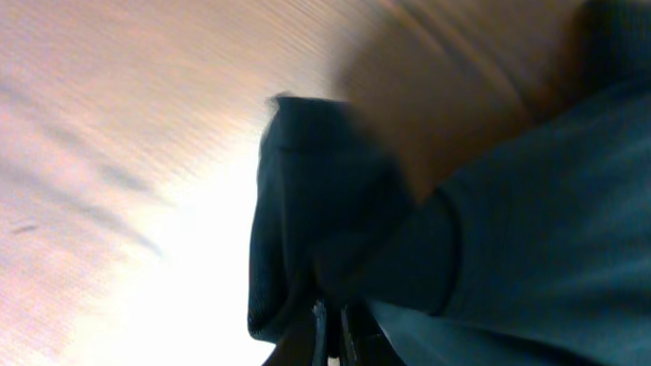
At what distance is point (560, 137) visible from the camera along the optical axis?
0.703 feet

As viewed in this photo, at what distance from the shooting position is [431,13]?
0.22 meters

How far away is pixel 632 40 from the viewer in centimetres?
21.7

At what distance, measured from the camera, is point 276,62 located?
0.24m

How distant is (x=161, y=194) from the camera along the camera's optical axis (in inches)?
10.71

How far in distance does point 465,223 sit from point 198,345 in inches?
9.49

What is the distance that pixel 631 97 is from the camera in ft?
0.71

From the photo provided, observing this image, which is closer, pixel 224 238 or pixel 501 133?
pixel 501 133

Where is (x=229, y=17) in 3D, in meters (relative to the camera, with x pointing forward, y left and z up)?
(0.240, 0.066, 0.115)

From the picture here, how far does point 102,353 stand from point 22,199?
149mm

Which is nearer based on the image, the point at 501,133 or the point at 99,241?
the point at 501,133

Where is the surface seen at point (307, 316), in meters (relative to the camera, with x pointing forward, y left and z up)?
(0.074, 0.004, -0.029)

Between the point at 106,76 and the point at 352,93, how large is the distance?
7.24 inches

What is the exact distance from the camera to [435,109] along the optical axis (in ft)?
0.77

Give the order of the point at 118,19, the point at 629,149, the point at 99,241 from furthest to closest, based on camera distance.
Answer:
the point at 99,241
the point at 118,19
the point at 629,149

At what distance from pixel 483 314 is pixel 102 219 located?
0.30 m

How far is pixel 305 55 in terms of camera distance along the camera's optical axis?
23.9cm

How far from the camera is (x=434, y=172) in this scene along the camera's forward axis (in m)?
0.24

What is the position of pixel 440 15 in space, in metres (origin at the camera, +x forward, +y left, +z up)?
(0.223, -0.075, 0.110)

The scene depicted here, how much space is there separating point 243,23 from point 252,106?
56 millimetres

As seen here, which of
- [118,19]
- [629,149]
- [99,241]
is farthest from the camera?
[99,241]

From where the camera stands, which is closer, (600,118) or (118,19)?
(600,118)

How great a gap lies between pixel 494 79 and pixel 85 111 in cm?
30.0
